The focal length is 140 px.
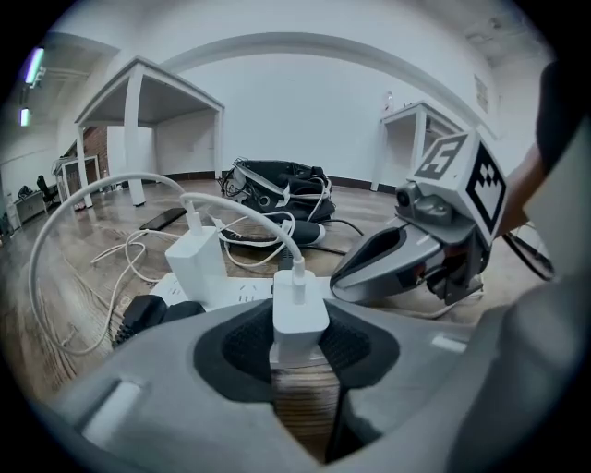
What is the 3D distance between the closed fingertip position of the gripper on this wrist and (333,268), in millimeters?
132

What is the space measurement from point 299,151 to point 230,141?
700 millimetres

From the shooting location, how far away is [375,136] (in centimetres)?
111.2

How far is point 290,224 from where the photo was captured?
8.01 inches

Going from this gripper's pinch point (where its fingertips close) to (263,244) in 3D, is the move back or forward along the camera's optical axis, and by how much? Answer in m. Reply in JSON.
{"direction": "forward", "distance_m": 0.104}

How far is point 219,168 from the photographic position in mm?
1253

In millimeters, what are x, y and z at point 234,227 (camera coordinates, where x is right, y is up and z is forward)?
(-156, 16, 341)

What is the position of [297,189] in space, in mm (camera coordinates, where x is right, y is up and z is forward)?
(7, 113, 347)

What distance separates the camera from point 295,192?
0.346 meters

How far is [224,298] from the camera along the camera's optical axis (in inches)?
5.07

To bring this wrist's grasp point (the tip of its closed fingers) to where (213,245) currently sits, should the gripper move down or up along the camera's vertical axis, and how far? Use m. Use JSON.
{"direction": "up", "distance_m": 0.043}

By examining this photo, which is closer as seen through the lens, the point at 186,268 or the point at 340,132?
the point at 186,268

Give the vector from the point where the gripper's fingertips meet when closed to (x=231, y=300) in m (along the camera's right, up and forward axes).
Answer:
(-0.073, -0.015, 0.018)

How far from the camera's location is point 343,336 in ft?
0.206

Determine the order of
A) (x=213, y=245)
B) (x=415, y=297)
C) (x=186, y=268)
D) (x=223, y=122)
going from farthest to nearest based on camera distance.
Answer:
(x=223, y=122), (x=415, y=297), (x=213, y=245), (x=186, y=268)

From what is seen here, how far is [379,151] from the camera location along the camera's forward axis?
1153 millimetres

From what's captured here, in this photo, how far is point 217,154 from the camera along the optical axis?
1181 millimetres

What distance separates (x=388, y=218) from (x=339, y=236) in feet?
1.143

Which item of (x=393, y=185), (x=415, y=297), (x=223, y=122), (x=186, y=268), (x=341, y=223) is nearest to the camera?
(x=186, y=268)

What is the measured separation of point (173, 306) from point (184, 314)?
0.62 inches

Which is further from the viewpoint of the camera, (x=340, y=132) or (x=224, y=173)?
(x=224, y=173)

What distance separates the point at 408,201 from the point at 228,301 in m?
0.207

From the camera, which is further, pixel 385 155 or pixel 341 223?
pixel 385 155

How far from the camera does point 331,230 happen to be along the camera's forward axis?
1.163 feet

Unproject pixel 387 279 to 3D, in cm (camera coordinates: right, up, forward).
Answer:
(7.5, -3.7, 9.9)

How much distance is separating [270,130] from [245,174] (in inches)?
43.21

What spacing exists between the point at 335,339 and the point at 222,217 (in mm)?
423
